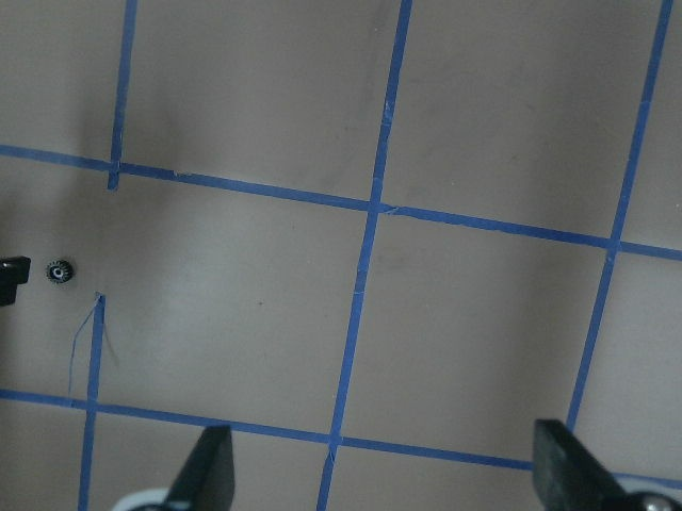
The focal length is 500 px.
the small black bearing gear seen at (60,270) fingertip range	422 mm
